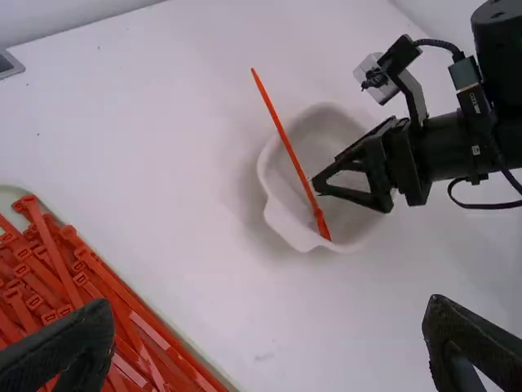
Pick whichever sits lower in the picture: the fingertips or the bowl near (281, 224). the fingertips
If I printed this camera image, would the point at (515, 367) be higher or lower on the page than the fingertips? lower
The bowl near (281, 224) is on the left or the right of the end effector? right
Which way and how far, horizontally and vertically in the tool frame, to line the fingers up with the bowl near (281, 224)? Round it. right by 0.01 meters, down by 0.08 meters
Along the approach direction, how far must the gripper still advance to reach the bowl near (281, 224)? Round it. 0.18 meters
